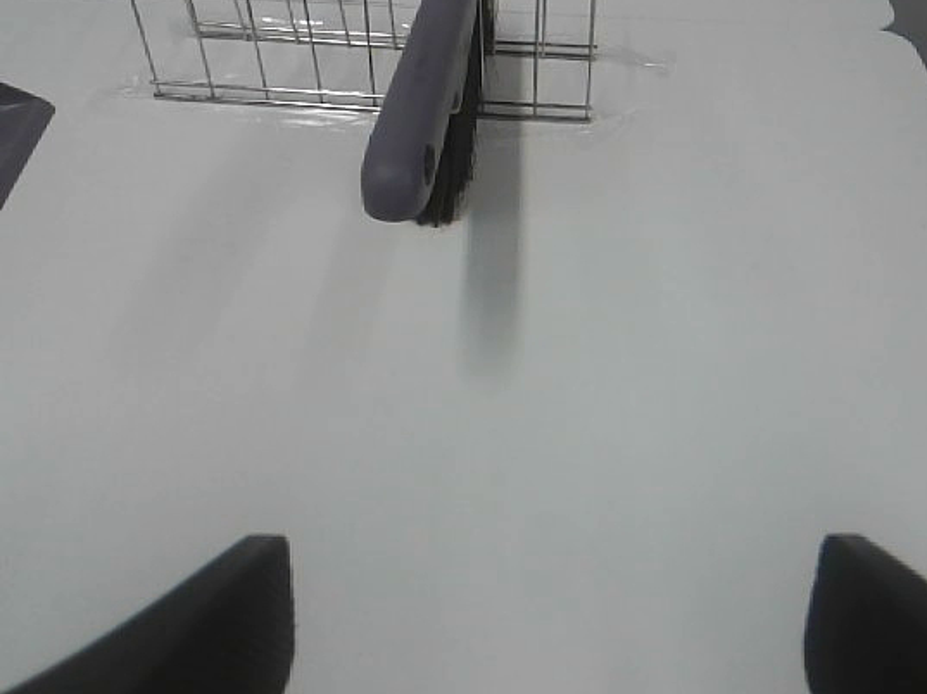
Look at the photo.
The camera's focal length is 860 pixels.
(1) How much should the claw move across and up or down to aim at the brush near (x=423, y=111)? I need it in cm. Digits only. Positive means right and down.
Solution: -5.0, -4.5
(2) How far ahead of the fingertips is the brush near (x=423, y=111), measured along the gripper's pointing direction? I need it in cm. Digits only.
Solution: 29.2
